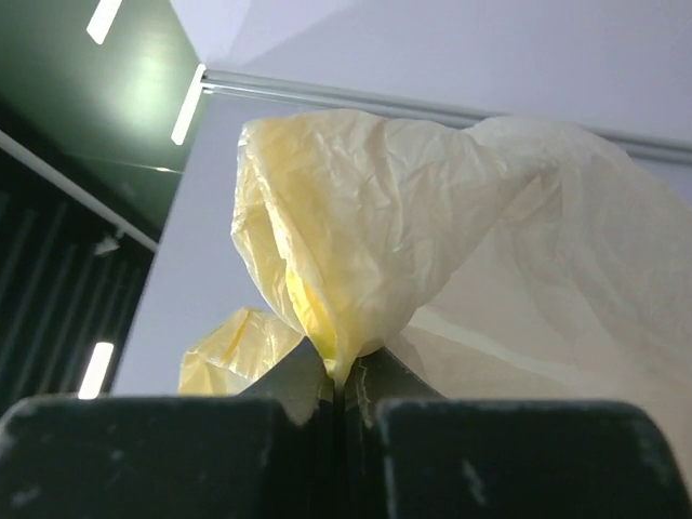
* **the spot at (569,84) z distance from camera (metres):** 0.69
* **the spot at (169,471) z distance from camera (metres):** 0.03
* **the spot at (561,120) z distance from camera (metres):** 0.77
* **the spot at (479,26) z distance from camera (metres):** 0.62
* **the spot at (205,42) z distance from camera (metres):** 0.77
